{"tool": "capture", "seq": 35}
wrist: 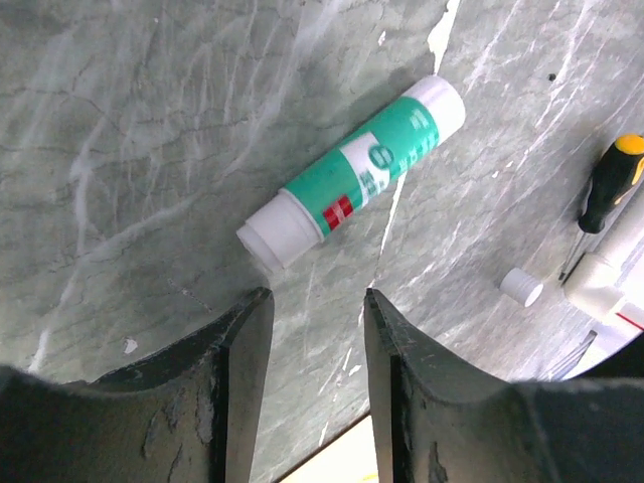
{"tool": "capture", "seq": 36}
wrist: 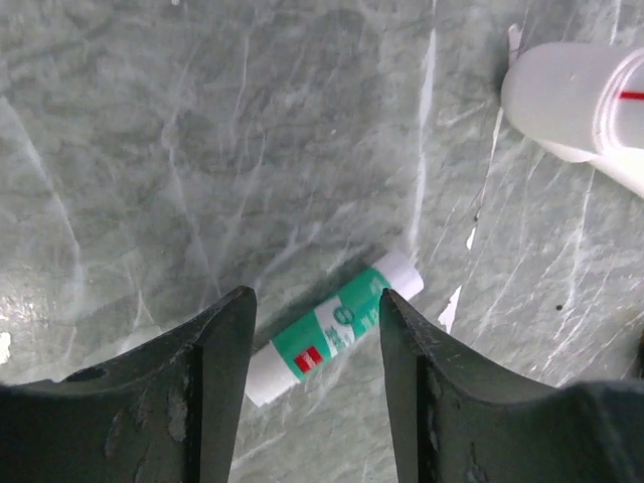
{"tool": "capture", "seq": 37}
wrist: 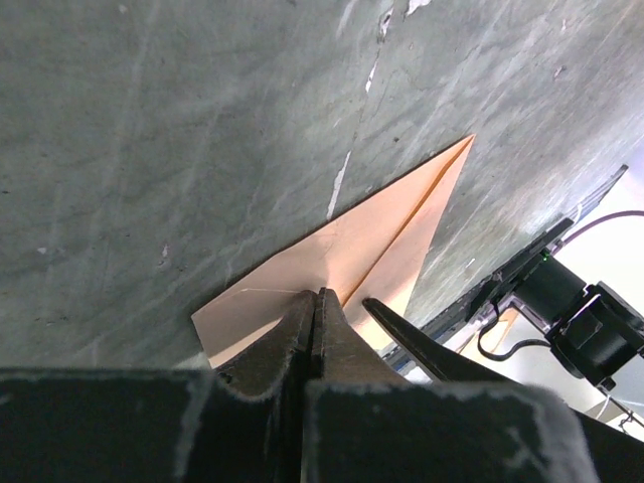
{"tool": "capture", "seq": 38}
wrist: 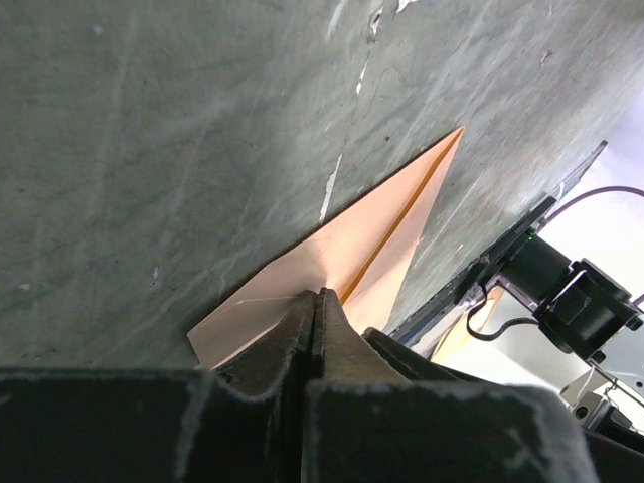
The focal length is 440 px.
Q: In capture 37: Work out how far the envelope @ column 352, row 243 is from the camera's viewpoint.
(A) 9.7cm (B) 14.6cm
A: B
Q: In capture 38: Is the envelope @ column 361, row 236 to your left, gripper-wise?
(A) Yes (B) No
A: B
